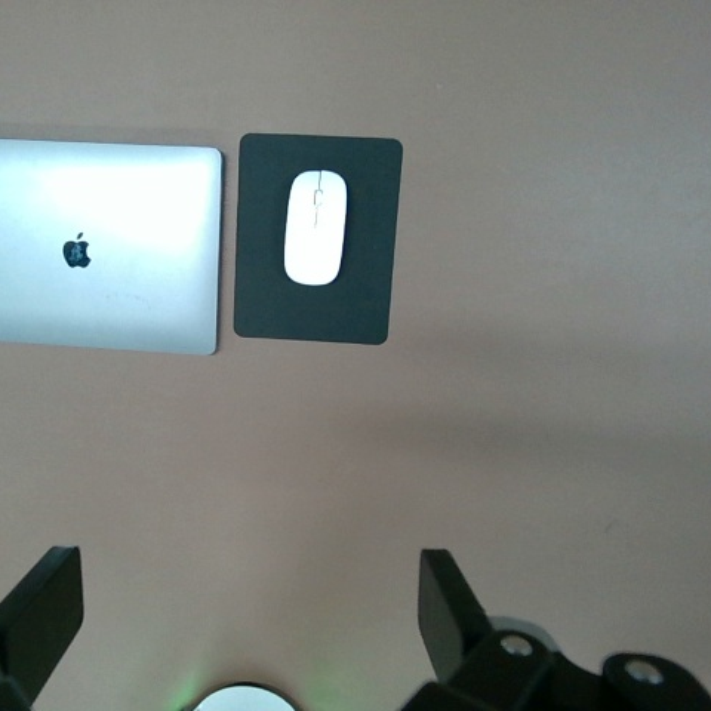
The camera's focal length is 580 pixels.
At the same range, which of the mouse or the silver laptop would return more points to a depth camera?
the silver laptop
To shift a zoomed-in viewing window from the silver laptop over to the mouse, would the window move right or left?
right
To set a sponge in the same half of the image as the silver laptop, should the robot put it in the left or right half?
left
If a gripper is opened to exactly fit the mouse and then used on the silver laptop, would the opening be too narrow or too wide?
too narrow
